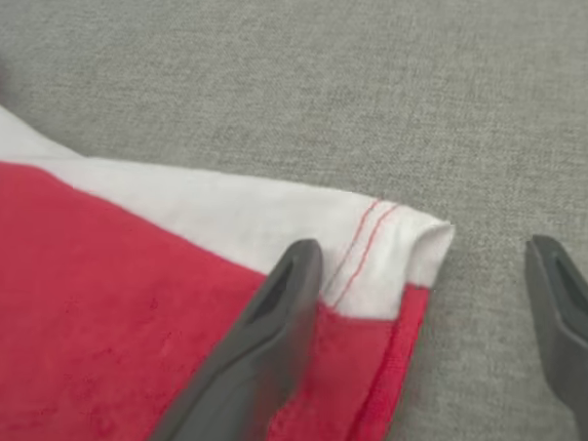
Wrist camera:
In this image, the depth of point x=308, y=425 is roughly 9.5 centimeters.
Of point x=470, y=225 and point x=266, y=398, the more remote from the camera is point x=470, y=225.
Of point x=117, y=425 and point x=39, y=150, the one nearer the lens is point x=117, y=425.
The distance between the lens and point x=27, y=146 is 14.2 centimeters.
